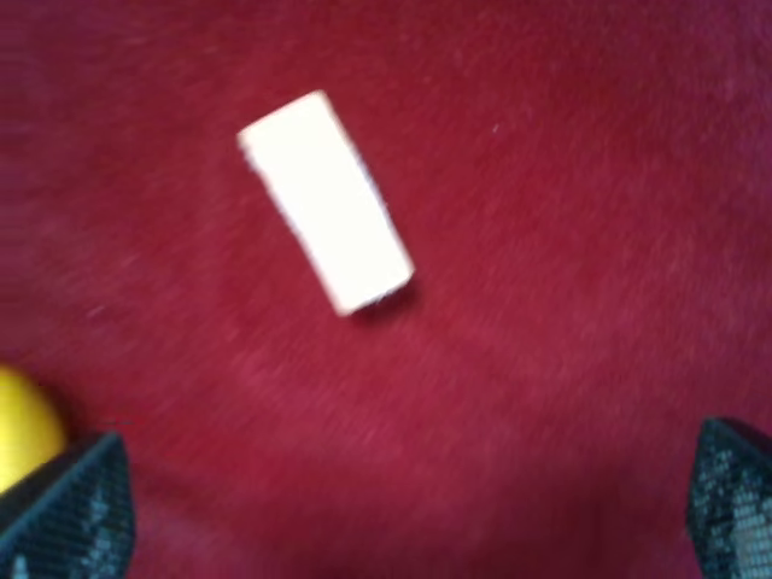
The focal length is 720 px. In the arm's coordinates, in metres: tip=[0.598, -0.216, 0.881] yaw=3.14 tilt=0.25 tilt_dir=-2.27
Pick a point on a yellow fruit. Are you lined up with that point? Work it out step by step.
Yellow fruit: pixel (33, 437)
Spot straight below the gripper: (327, 295)
Error right in the picture ≈ -0.094 m
Error up in the picture ≈ -0.032 m
Picture right, in the arm's axes = (cos(yaw), sin(yaw)) = (cos(3.14), sin(3.14)) = (-1.000, 0.002)
Picture up, in the arm's axes = (-sin(yaw), cos(yaw)) = (-0.002, -1.000)
Move = error right * picture right + error up * picture up = -0.094 * (-1.000, 0.002) + (-0.032) * (-0.002, -1.000) = (0.094, 0.032) m
New position = tip + move = (0.598, -0.216) + (0.094, 0.032) = (0.692, -0.184) m
Length of the move = sqrt(0.094^2 + 0.032^2) = 0.099 m
Lined up (within 0.02 m)? 0.099 >= 0.02, so no
